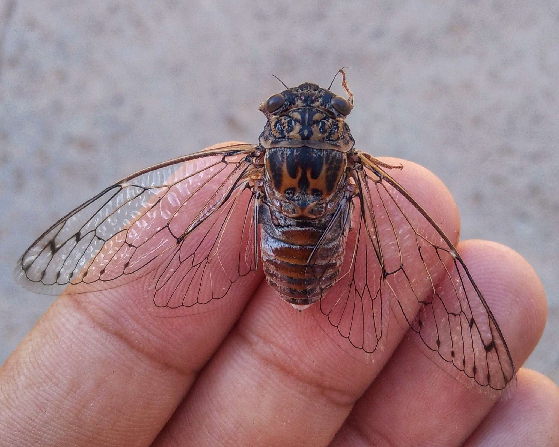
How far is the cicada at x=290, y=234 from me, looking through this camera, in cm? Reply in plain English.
In this image, the depth of the cicada at x=290, y=234 is roughly 8.5 cm.
